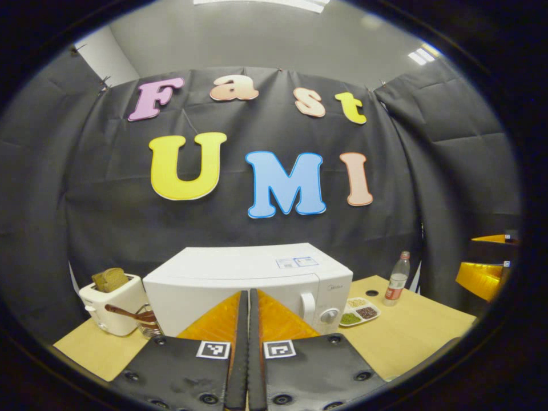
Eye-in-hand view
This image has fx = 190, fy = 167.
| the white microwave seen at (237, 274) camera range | 0.354 m |
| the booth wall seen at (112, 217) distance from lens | 0.559 m |
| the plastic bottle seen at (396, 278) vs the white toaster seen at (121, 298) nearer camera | the white toaster |
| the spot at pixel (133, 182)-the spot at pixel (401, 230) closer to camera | the spot at pixel (133, 182) |
